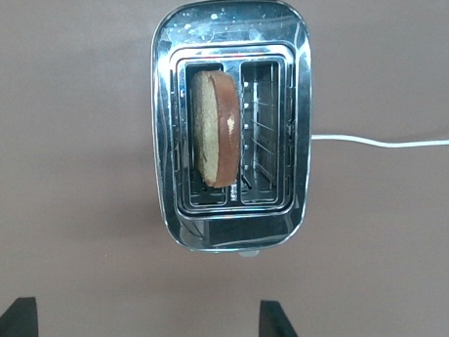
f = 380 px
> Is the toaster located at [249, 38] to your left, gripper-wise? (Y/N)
N
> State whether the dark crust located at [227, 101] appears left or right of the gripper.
right
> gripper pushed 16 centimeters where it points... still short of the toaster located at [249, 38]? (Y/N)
Y
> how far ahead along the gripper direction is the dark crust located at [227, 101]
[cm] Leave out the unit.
15.9
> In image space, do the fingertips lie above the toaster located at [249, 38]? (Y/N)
N
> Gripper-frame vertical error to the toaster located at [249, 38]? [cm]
up: 15.9
